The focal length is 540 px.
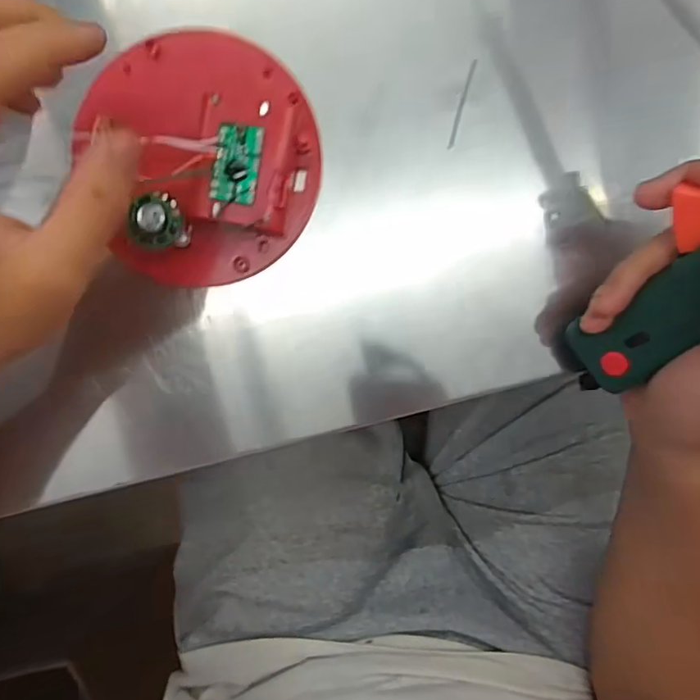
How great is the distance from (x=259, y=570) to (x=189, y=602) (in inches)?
3.38

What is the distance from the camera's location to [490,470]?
44.0 cm

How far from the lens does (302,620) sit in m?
0.391

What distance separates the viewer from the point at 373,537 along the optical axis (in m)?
0.420

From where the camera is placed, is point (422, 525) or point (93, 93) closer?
point (93, 93)

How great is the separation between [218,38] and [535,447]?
0.346 metres

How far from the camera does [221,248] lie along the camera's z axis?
0.274 m

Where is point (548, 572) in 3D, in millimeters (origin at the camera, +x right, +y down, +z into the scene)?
(150, 168, 408)

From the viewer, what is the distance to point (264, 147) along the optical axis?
0.257 m

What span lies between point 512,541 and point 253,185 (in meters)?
0.330

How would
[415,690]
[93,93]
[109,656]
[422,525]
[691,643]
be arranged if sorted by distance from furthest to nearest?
[109,656] > [422,525] > [415,690] > [691,643] > [93,93]

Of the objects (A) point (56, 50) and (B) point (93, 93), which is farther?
(B) point (93, 93)

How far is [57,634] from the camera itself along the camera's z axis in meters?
1.056

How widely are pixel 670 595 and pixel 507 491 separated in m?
0.142

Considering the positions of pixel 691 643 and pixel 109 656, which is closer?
pixel 691 643

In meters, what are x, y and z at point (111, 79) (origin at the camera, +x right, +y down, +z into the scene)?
(-0.119, -0.135, 0.273)

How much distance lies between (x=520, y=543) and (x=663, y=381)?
0.760ft

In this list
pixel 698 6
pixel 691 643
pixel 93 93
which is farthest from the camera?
pixel 691 643

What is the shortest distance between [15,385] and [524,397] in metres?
0.354

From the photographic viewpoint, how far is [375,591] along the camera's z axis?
403mm

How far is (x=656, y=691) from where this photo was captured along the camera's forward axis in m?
0.343

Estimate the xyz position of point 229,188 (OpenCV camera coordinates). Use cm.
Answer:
(-5.7, -7.6, 25.6)

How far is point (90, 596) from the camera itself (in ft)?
3.610
